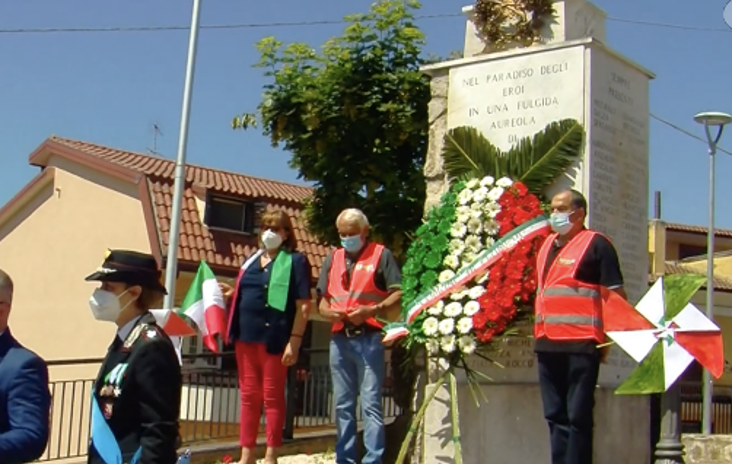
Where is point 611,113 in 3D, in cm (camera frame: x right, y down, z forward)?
(180, -87, 848)

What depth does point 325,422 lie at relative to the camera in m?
14.1

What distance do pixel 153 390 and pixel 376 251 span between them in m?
4.47

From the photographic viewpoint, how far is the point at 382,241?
15233mm

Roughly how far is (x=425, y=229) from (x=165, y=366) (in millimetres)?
4457

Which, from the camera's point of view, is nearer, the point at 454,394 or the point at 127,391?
the point at 127,391

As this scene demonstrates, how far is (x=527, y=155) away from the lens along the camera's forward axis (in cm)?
836

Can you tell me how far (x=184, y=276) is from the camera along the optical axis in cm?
2573

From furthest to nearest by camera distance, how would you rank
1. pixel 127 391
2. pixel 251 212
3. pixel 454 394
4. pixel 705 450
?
1. pixel 251 212
2. pixel 705 450
3. pixel 454 394
4. pixel 127 391

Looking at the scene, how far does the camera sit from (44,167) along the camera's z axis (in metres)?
31.3

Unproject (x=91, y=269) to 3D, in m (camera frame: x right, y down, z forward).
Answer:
(-6.69, 0.91, 28.35)

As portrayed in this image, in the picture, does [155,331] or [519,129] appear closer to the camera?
[155,331]

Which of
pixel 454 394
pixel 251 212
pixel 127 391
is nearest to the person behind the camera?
pixel 127 391

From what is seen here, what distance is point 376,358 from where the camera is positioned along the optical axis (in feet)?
27.2

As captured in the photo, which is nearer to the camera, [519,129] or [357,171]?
[519,129]

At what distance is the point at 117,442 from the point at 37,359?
41 cm

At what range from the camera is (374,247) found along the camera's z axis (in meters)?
8.53

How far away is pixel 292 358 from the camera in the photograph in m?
8.31

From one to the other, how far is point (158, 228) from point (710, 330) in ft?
67.4

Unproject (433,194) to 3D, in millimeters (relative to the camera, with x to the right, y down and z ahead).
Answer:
(539, -296, 9214)

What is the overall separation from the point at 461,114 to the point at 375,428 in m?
2.51

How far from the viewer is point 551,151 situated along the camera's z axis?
8.23m

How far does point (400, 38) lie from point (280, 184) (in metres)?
16.5
